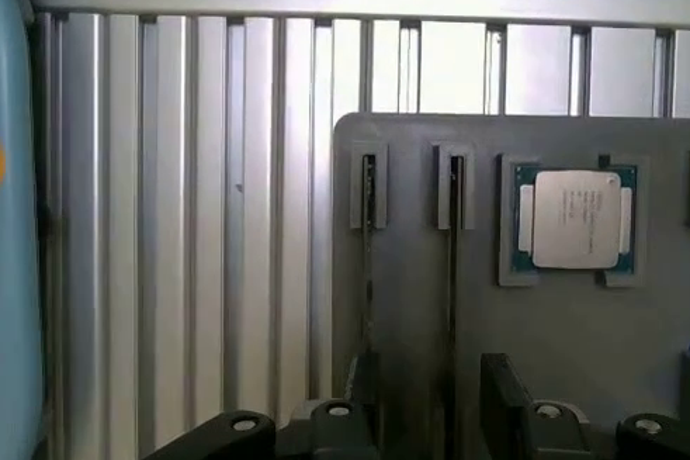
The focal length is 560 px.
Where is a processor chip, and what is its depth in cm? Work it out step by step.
Pixel: (576, 203)
Endpoints: (576, 170), (576, 267)
Span in the image = 267 − 170 = 97 px
Actual span ≈ 4.2 cm
Depth = focal length × actual span / span in the image = 560 × 4.2 / 97 = 24.2 cm
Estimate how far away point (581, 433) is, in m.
0.097
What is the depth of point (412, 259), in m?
0.249
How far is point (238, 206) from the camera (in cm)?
26.1
